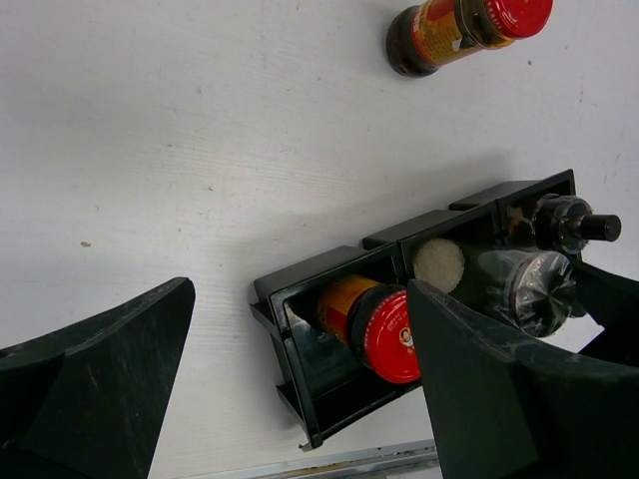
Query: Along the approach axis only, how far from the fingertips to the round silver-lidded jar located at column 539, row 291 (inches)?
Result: Around 3.1 inches forward.
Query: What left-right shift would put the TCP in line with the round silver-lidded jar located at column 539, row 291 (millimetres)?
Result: 178 millimetres right or so.
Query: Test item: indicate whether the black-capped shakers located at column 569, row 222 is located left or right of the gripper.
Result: Looks like right.
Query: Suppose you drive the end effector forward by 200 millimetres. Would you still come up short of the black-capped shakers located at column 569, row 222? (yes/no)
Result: no
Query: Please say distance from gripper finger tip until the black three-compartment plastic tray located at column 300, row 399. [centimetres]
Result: The fingertips are 19.2 centimetres from the black three-compartment plastic tray located at column 300, row 399.
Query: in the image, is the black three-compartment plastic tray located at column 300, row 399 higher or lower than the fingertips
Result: In the image, the black three-compartment plastic tray located at column 300, row 399 appears lower than the fingertips.
